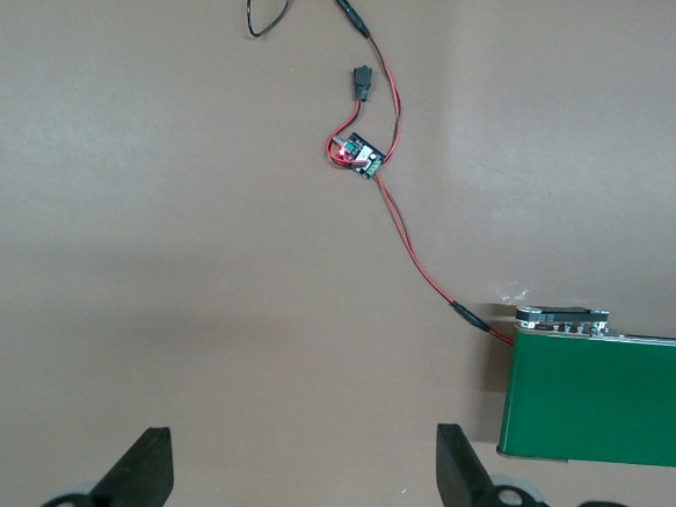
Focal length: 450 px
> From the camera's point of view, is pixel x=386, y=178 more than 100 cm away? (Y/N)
N
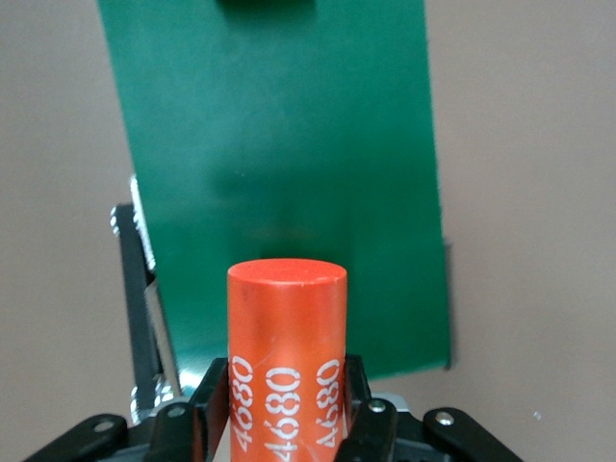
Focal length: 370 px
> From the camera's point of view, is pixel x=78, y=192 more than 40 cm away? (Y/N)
N
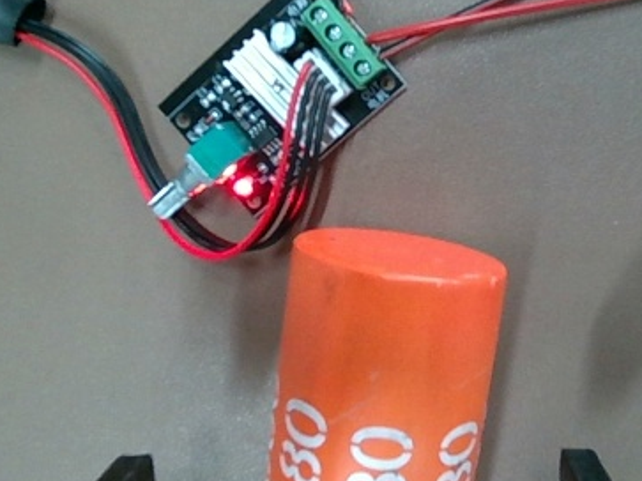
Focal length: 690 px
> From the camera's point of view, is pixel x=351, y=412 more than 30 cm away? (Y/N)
N
